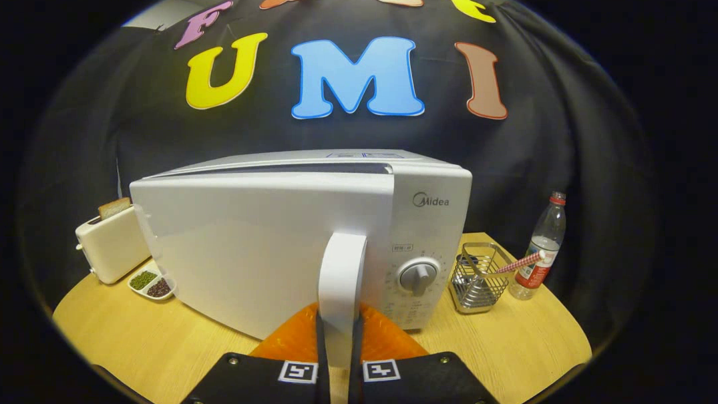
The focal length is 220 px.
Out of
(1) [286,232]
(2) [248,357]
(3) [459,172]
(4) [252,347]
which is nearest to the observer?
(2) [248,357]

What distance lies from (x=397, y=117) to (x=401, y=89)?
8.9 cm

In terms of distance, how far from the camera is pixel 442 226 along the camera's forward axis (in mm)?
166

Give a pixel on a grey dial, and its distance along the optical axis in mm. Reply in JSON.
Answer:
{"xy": [418, 276], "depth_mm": 175}

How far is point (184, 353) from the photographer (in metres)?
0.145

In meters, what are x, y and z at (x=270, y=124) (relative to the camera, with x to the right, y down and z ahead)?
(-0.231, -0.245, 0.523)

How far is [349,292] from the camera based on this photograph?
9.9cm

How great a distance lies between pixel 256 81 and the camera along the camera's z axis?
18.99 inches

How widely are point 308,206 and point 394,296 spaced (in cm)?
15.0

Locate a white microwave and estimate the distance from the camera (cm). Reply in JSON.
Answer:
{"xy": [307, 237], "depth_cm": 11.9}

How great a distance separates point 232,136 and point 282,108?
0.173m

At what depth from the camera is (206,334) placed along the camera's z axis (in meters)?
0.195

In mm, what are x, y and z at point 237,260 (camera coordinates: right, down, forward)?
(-89, 48, 137)

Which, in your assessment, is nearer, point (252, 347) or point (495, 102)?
point (252, 347)

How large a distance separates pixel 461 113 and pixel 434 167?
44.4cm

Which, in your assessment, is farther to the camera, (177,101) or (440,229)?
(177,101)

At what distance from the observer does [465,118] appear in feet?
1.555

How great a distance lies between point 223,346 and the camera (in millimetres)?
183

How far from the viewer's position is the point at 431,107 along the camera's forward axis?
0.478 meters
